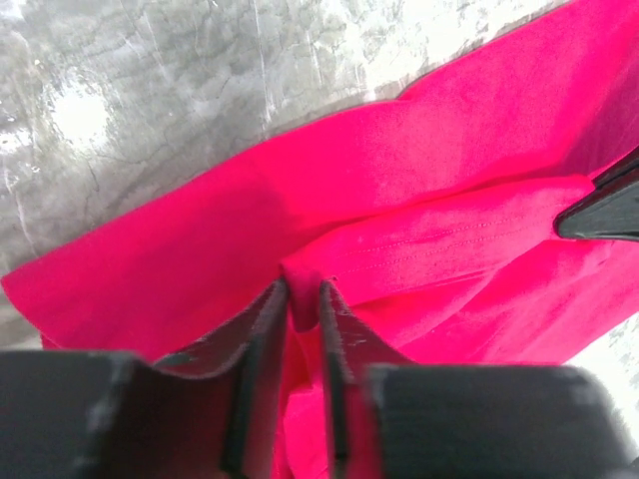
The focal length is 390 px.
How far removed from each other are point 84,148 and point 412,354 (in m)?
0.173

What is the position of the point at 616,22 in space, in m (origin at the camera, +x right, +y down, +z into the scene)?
(0.153, -0.113, 0.199)

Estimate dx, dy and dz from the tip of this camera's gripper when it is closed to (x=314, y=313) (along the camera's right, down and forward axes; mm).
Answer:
(4, 10, 3)

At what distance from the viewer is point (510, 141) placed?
7.67 inches

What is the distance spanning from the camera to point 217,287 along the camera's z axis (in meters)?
0.155

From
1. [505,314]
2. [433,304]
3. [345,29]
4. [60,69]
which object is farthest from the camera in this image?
[505,314]

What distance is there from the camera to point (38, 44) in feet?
0.392

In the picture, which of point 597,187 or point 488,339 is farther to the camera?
point 488,339

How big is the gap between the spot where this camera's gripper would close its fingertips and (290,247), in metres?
0.021

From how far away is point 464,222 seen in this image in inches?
6.86

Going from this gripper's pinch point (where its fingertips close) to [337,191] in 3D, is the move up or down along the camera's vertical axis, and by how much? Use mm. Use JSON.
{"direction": "up", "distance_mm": 39}

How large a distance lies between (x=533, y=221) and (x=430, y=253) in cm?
5.9

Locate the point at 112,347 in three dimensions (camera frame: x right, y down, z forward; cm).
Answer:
(-7.2, 3.7, 13.6)

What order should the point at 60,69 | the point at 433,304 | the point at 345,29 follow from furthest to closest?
the point at 433,304 → the point at 345,29 → the point at 60,69

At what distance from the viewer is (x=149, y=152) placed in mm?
141

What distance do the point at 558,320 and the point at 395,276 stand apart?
0.496 feet

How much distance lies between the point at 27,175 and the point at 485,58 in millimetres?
191

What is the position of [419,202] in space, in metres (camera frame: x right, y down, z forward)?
(0.047, -0.018, 0.179)

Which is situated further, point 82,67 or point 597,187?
point 597,187

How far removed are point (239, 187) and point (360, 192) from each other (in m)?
0.052

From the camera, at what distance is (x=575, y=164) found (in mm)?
218

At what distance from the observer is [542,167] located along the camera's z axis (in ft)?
0.682

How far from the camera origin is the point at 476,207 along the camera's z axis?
0.579ft

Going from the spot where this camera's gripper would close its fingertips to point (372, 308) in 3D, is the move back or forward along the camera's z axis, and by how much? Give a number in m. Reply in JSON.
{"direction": "forward", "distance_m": 0.021}

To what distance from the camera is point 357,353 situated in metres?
0.080

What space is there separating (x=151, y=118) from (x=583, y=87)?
213mm

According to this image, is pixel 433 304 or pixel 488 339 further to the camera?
pixel 488 339
